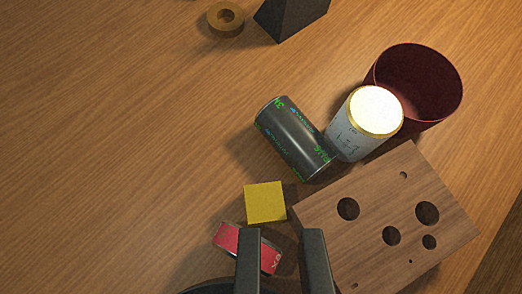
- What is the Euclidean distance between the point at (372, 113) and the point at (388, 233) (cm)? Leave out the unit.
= 16.0
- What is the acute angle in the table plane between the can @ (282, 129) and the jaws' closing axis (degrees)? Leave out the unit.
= 51
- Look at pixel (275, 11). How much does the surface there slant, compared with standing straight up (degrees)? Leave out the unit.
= 0
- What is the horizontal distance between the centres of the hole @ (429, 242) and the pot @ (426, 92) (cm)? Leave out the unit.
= 22.2
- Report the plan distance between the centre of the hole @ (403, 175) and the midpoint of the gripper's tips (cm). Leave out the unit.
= 21.0
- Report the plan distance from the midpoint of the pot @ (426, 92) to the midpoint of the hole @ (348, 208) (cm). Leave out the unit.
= 21.7
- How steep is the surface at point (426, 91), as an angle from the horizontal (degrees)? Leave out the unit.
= 81
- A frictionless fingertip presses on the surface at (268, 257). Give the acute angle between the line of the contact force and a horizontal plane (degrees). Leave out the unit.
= 51
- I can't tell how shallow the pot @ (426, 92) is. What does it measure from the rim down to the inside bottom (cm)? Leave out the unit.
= 7.6
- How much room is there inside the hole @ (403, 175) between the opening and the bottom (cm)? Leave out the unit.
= 0.4
